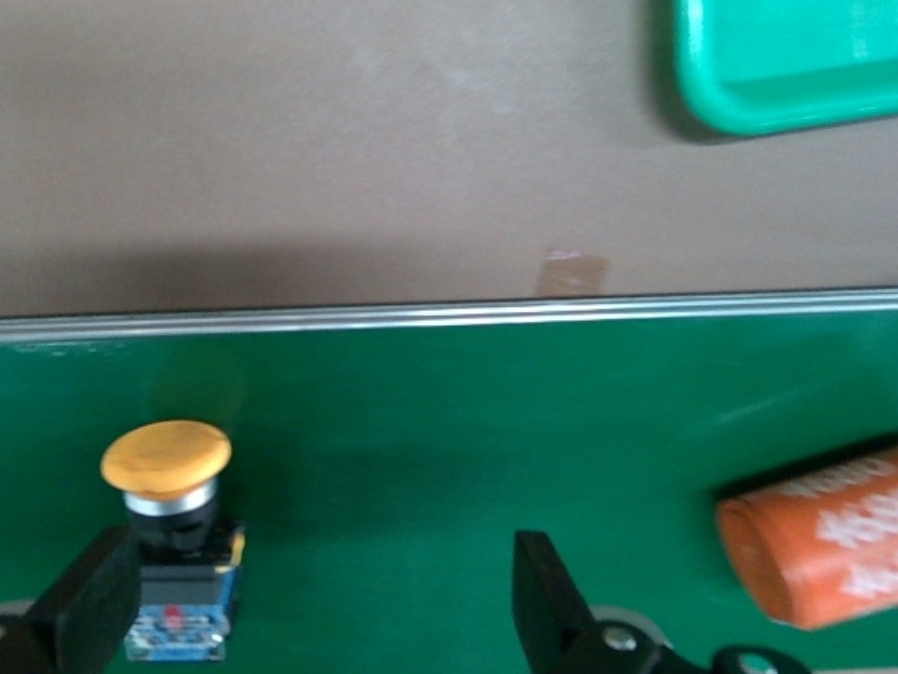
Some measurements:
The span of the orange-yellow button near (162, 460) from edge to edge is 39 mm.
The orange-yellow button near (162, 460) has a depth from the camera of 203 mm.
